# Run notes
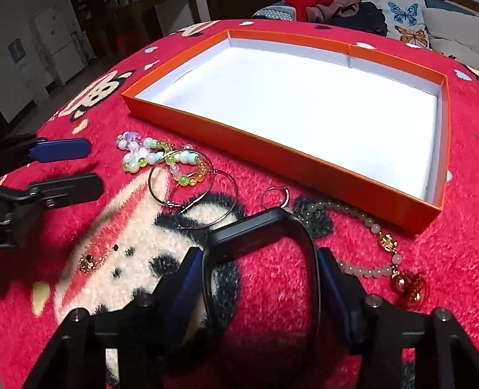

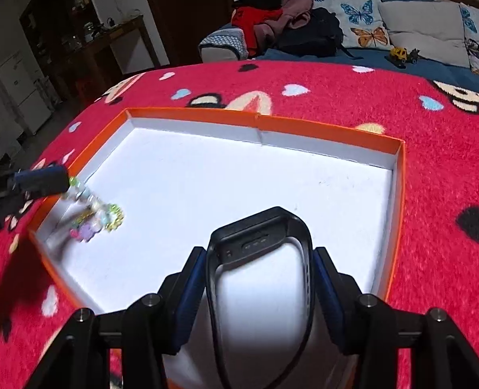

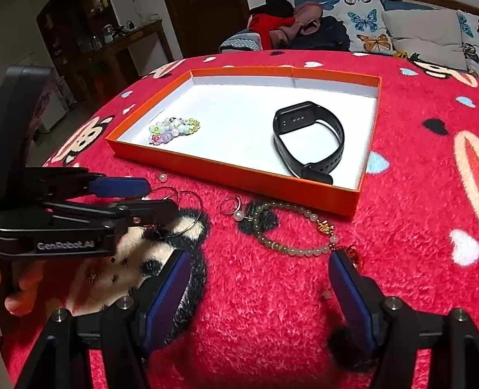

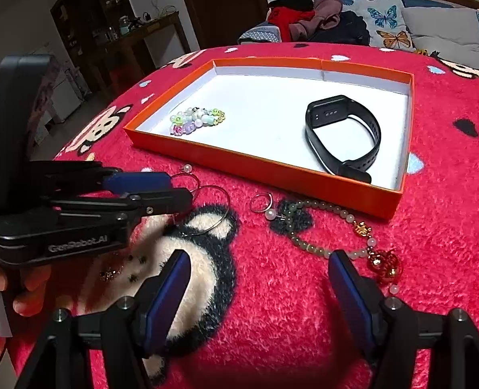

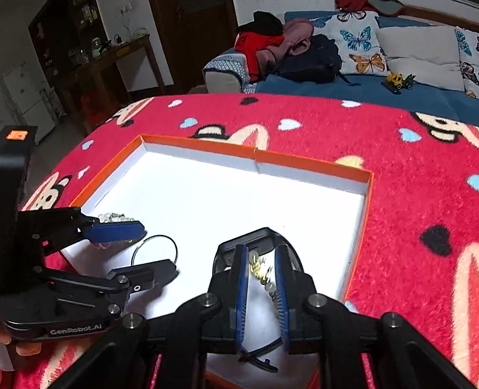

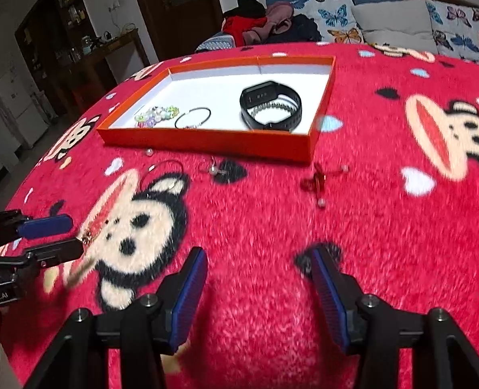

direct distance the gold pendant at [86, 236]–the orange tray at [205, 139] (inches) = 6.1
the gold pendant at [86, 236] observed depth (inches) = 8.3
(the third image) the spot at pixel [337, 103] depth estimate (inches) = 10.1
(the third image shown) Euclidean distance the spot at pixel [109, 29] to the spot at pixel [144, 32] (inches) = 22.2
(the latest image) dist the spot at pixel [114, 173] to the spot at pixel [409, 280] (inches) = 12.1
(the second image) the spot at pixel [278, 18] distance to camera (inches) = 42.9
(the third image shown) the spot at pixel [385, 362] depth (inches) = 1.8
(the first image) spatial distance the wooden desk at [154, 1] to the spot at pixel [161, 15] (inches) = 30.0
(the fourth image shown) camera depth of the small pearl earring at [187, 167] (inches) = 9.1
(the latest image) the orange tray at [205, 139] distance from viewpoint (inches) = 8.9
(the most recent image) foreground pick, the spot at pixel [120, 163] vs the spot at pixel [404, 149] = spot at pixel [404, 149]
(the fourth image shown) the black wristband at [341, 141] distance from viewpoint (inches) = 7.9
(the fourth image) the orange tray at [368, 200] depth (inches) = 5.5
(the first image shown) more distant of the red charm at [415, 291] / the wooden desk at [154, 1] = wooden desk
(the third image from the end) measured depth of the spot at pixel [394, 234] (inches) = 5.4
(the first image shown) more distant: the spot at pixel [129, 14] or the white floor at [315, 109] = spot at pixel [129, 14]
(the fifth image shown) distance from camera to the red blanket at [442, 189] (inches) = 7.3
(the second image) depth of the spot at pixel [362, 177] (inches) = 6.4
